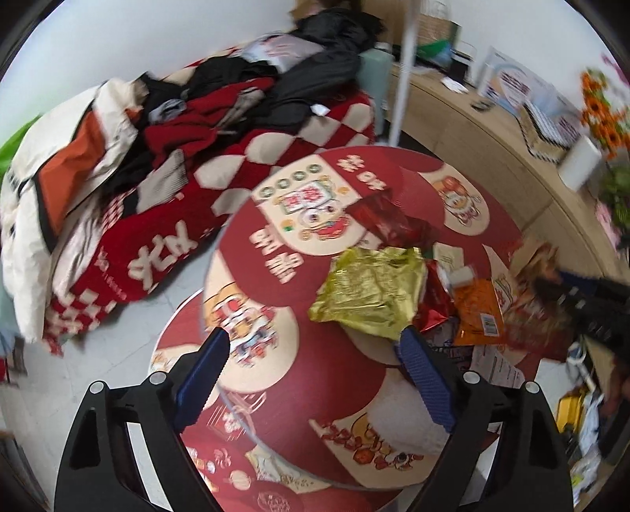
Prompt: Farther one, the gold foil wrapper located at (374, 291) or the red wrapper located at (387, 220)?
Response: red wrapper

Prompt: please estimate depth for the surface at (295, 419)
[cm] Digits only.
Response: 25.3

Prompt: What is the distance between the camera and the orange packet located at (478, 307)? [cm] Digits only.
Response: 27.0

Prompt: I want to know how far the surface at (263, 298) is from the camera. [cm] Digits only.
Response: 32.2

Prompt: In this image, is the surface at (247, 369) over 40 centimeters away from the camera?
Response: no

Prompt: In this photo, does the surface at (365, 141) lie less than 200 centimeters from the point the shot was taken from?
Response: yes

